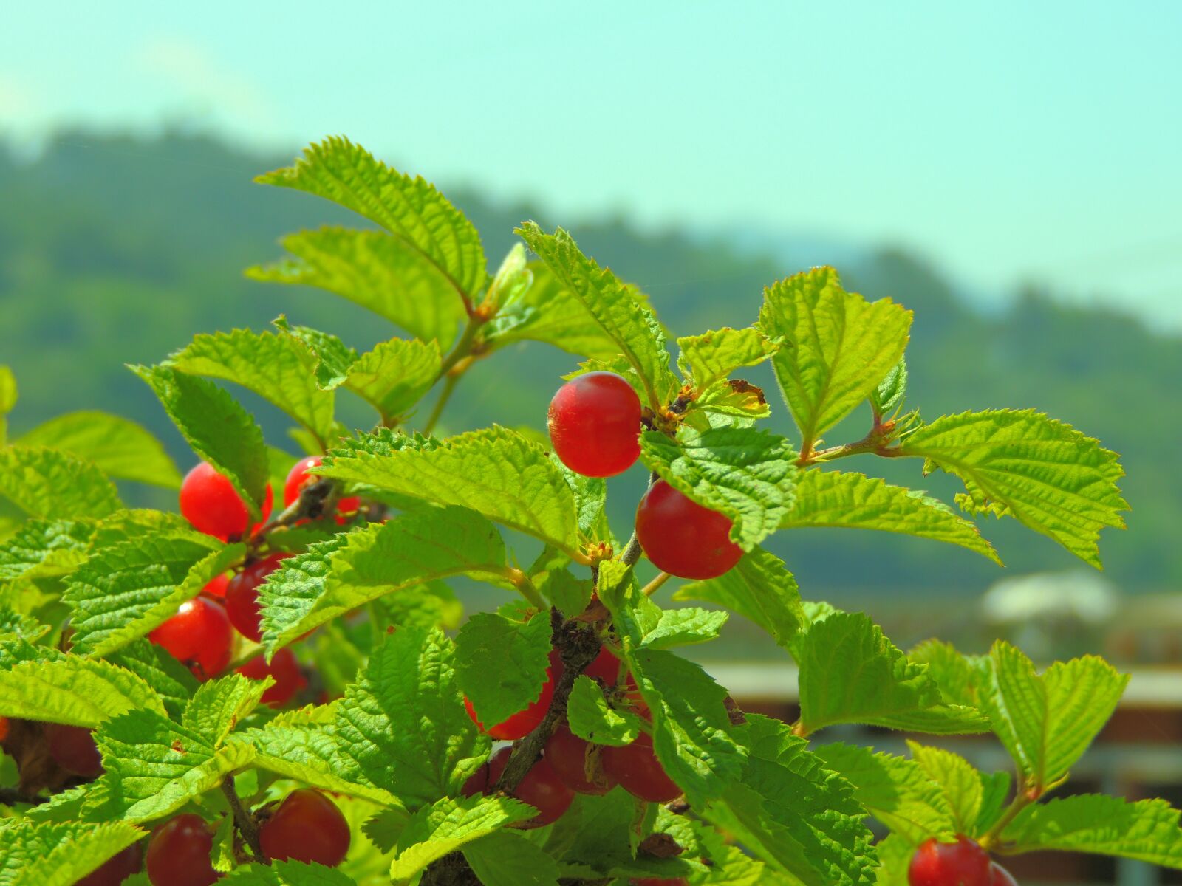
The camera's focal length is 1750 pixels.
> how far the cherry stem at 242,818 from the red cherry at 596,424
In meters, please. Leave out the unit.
0.067
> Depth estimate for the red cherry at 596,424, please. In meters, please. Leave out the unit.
0.195
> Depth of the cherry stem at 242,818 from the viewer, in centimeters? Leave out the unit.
21.3
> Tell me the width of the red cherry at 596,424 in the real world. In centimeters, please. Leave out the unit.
1.2
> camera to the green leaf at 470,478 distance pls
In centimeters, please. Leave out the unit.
19.3
